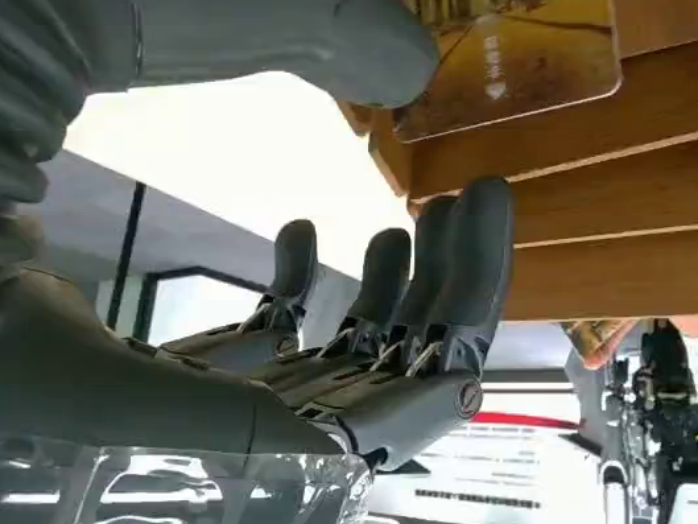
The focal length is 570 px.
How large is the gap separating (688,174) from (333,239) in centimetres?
44.4

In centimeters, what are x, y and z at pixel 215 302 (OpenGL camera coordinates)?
(-63.0, -19.8, -288.6)

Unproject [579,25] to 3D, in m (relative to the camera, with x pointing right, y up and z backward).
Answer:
(0.049, 0.050, -0.114)

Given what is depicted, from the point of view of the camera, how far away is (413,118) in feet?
0.45

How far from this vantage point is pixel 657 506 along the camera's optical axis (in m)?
1.69

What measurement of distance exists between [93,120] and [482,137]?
11.79 inches

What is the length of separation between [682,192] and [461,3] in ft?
0.28

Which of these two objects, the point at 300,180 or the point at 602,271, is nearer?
the point at 602,271

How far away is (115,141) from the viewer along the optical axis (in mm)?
416

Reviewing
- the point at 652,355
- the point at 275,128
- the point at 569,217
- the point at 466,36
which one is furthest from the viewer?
the point at 652,355

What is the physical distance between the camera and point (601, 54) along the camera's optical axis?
112mm

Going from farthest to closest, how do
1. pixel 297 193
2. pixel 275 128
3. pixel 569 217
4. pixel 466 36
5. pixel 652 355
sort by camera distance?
pixel 652 355 → pixel 297 193 → pixel 275 128 → pixel 569 217 → pixel 466 36

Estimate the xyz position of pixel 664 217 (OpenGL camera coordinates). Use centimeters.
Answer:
(9.3, 1.3, -15.6)

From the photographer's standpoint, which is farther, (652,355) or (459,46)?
(652,355)

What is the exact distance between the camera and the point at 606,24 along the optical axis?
0.11 m

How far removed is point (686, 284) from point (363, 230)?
390 mm

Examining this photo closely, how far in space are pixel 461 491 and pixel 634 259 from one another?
629.9 centimetres

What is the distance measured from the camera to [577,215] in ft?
0.56

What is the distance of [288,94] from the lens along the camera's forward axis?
334 mm

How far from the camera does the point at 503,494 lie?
5.64 m

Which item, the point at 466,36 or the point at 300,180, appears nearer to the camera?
the point at 466,36

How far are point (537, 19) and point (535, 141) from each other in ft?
0.15

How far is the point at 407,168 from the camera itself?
0.600ft
